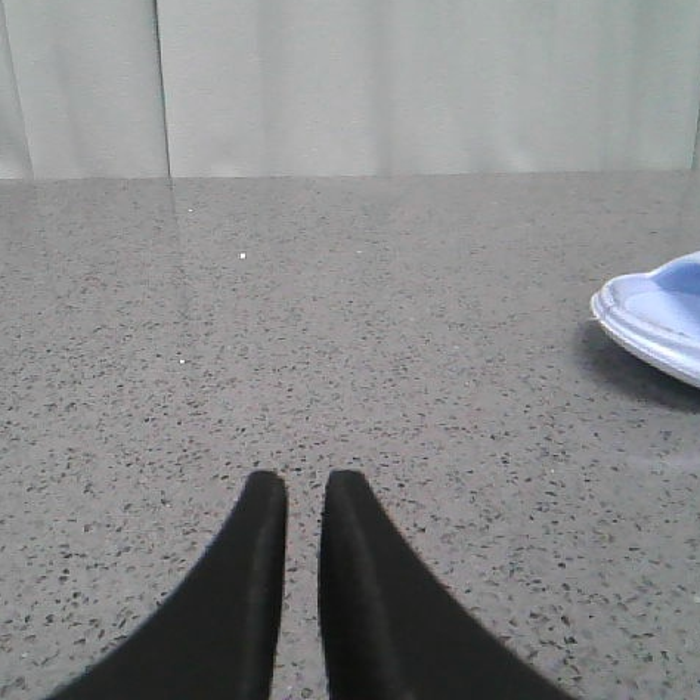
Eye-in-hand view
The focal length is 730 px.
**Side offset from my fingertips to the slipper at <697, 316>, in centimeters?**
right: 16.7 cm

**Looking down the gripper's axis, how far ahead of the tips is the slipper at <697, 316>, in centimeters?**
18.8 cm

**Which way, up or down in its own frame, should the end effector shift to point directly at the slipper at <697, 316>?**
down

